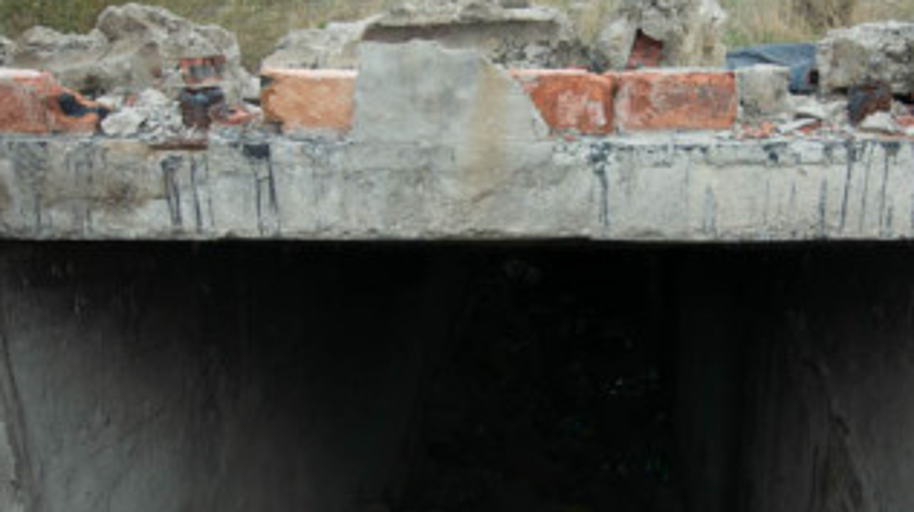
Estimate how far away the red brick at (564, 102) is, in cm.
245.3
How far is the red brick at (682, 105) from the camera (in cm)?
251.2
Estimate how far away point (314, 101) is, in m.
2.44
